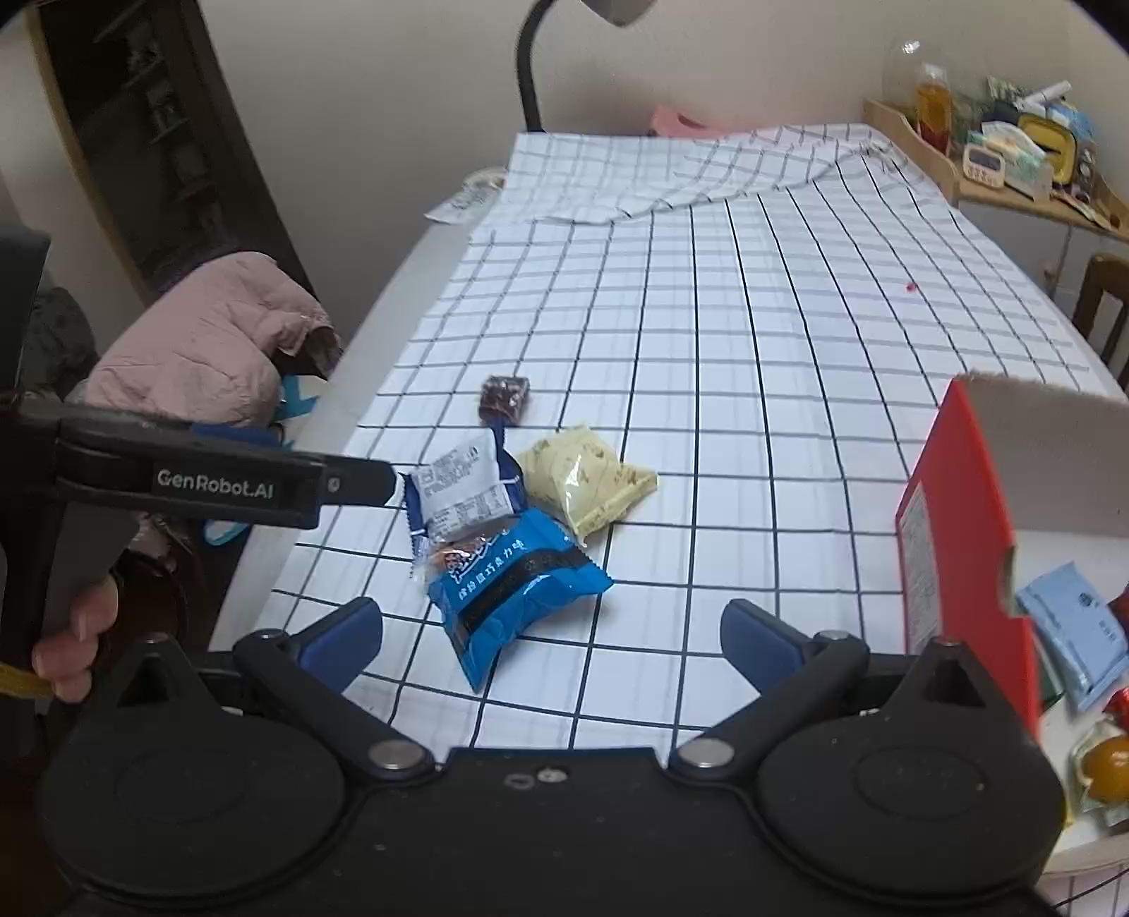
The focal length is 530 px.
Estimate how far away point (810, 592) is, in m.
0.255
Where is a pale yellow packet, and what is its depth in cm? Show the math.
Pixel: (574, 472)
Endpoints: (552, 436), (619, 518)
Size in pixels = sqrt((619 - 552)^2 + (518 - 436)^2) = 106 px
Real size ≈ 6.1 cm
Depth = focal length * real size / size in pixels = 530 * 6.1 / 106 = 30.5 cm
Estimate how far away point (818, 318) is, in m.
0.406
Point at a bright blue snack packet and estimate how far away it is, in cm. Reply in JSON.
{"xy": [527, 571], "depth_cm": 25.4}
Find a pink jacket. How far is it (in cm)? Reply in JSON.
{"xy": [194, 357], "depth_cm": 74.7}
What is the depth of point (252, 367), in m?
0.779
